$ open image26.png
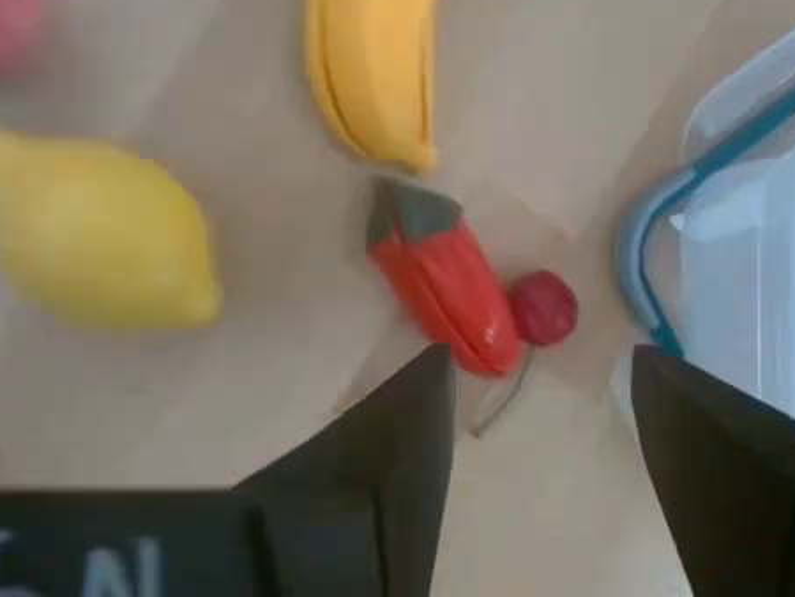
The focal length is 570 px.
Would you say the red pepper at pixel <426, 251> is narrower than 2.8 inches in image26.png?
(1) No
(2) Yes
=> 2
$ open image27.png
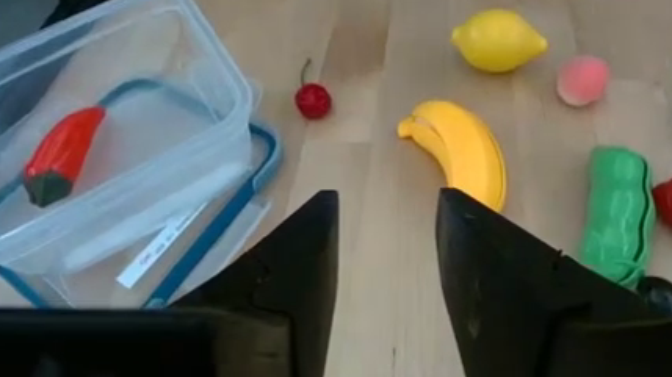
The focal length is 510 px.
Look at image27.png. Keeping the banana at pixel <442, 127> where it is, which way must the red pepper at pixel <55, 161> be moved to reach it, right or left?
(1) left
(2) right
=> 2
